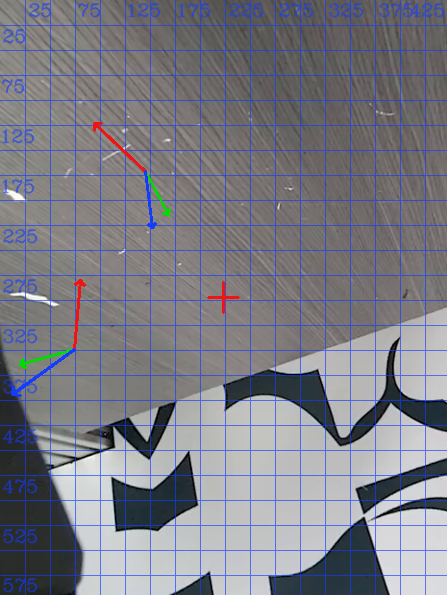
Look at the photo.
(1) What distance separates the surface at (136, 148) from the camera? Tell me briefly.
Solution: It's 29 centimeters away.
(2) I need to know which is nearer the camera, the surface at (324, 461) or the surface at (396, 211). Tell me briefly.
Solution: Looks like the surface at (396, 211).
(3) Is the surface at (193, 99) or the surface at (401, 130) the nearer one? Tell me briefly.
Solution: That would be the surface at (193, 99).
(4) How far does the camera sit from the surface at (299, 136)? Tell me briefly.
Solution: 30 centimeters.
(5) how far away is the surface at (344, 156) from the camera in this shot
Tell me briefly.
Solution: Around 32 centimeters.
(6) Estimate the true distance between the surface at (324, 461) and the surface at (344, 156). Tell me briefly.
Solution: 41 centimeters or so.
